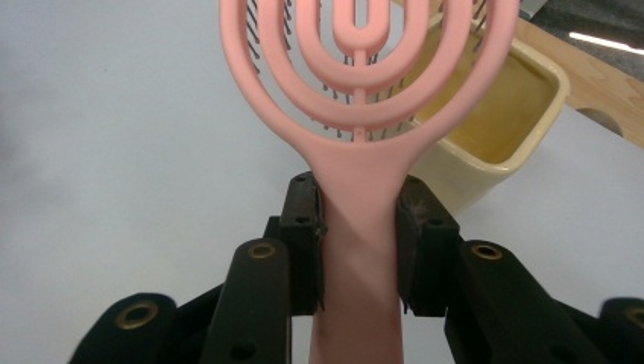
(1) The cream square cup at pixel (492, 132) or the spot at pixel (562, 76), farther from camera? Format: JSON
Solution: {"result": "cream square cup at pixel (492, 132)"}
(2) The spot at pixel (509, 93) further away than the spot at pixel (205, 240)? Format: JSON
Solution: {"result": false}
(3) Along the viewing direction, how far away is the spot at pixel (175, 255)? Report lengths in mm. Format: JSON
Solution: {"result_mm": 238}
